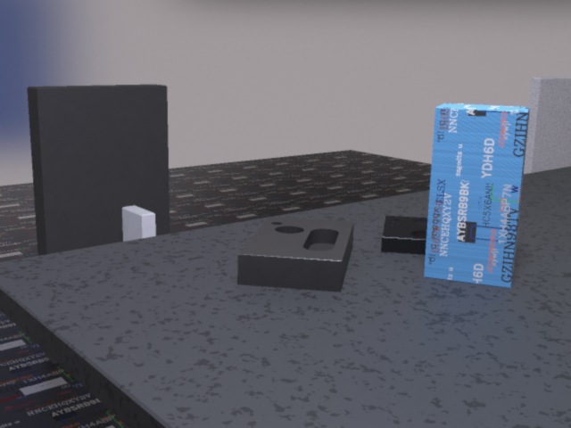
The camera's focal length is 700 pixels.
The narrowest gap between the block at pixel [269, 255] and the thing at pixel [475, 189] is 3.5 inches.
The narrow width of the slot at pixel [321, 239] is 1.4 inches.
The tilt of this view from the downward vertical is 77°.
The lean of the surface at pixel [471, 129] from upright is 0°.
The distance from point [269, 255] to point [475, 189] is 9.1 inches.
